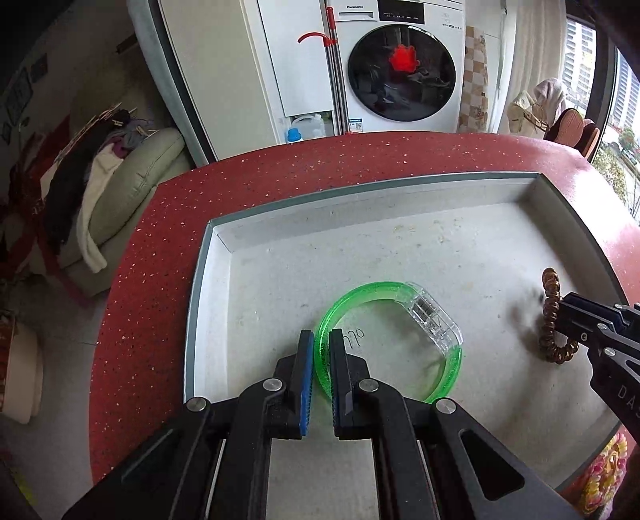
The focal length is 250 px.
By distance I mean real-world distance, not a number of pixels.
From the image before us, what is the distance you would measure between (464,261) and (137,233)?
1.075 ft

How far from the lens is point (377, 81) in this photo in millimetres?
797

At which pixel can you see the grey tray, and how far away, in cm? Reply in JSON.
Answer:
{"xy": [200, 319], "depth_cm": 12.2}

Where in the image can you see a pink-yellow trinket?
(605, 476)

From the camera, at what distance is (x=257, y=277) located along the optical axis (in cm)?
16.3

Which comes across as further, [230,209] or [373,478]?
[230,209]

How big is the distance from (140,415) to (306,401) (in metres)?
0.146

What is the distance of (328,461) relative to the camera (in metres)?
0.096

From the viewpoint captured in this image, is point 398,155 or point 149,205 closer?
point 398,155

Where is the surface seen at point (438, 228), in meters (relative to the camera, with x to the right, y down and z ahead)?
(0.085, -0.033, 0.165)

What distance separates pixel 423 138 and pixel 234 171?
9.11 inches

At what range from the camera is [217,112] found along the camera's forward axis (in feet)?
2.178

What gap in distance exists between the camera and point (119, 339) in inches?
6.14

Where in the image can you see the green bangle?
[384, 340]

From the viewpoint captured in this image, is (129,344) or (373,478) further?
(129,344)

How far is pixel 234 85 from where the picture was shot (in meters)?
0.590

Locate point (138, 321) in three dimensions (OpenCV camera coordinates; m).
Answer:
(-0.157, 0.040, 0.164)

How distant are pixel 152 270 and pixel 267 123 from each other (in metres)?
0.746

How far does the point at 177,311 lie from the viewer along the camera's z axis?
0.163m

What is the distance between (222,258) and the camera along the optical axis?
164 mm
